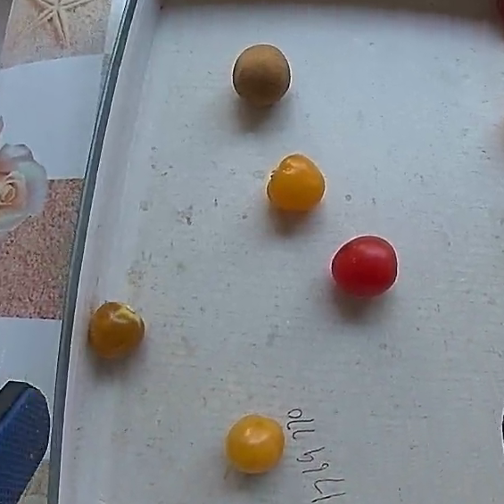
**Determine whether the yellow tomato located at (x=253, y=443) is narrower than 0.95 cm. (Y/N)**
N

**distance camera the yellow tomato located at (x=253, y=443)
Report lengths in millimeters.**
187 mm

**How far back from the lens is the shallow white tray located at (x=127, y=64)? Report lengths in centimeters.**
22 cm

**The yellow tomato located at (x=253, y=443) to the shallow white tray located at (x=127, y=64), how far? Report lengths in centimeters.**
16 cm

